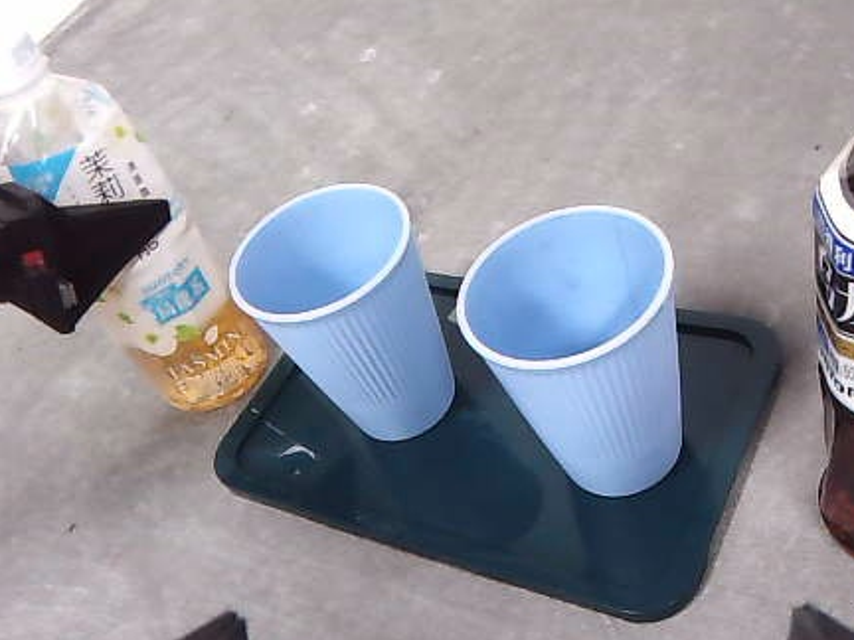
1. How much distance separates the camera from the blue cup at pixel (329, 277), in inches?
16.7in
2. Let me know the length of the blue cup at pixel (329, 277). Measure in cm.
11.8cm
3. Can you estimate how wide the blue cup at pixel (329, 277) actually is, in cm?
7.1cm
